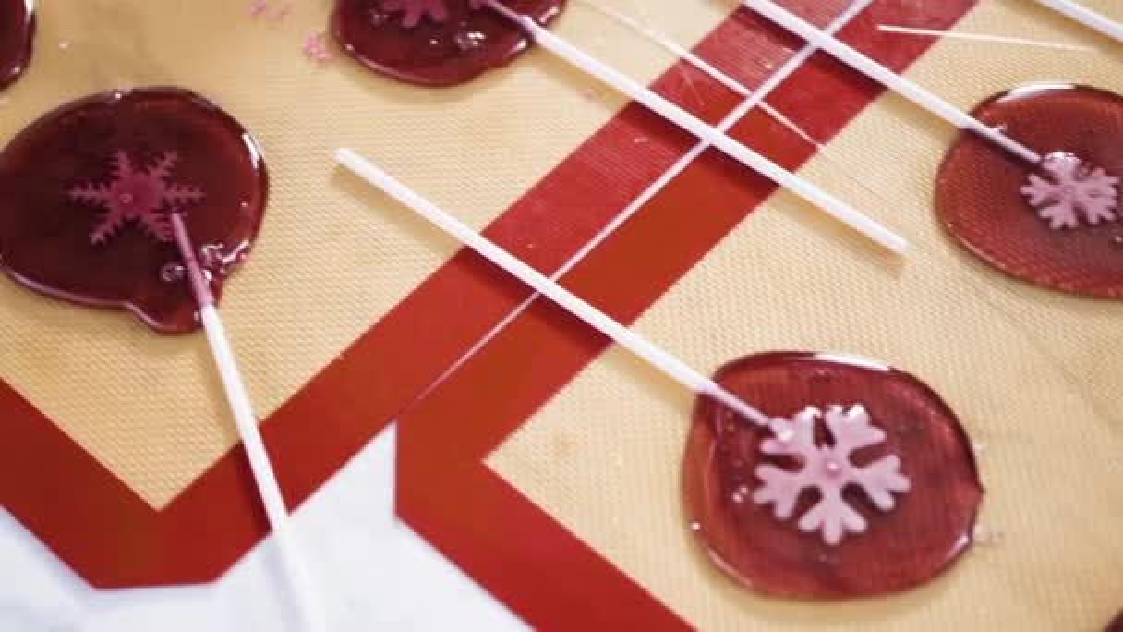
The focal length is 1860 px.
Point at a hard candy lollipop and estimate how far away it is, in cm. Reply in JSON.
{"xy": [796, 461], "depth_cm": 35.1}
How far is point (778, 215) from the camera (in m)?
0.385
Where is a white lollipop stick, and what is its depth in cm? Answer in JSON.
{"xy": [551, 291], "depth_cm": 37.5}
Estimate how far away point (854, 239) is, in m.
0.381
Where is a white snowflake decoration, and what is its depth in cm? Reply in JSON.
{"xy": [828, 470], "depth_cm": 34.9}
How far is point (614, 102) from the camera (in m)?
0.401
